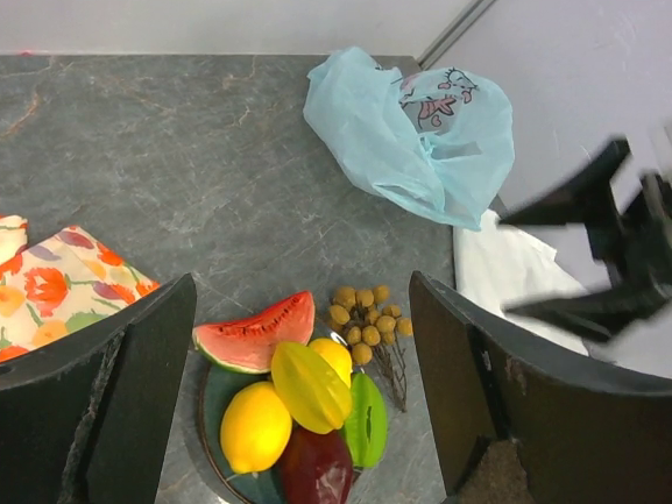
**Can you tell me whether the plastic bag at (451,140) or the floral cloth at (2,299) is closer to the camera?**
The floral cloth, by the look of it.

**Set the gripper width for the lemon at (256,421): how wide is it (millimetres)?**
Somewhere near 67 millimetres.

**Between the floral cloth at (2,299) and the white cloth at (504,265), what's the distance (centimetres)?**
About 73.1 centimetres, straight-line.

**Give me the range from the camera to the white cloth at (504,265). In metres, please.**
The camera is 0.795 metres from the white cloth at (504,265).

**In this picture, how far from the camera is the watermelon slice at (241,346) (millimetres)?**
Its depth is about 467 millimetres.

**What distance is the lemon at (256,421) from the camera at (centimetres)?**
About 42.7 centimetres.

